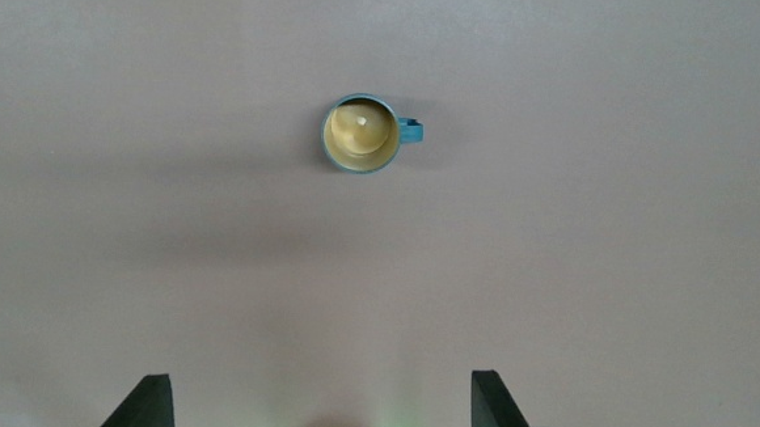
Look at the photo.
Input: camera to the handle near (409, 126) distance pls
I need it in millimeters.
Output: 577 mm.
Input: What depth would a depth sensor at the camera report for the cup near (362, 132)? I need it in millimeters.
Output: 607 mm.
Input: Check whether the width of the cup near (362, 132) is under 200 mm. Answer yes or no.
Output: Yes.
